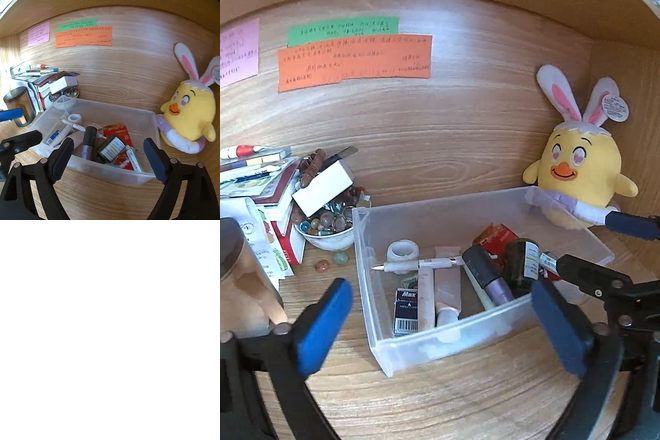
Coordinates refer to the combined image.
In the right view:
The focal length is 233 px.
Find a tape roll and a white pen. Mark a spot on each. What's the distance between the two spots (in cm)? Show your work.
Tape roll: at (403, 250), depth ≈ 27.0 cm
White pen: at (423, 263), depth ≈ 24.7 cm
Gap in the image plane ≈ 2.9 cm
Depth gap = 27.0 - 24.7 = 2.3 cm
Total distance = sqrt(gap in the image plane^2 + depth gap^2) = sqrt(2.9^2 + 2.3^2) = 3.7 cm
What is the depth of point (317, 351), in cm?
6.8
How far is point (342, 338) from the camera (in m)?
0.195
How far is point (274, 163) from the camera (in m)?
0.196
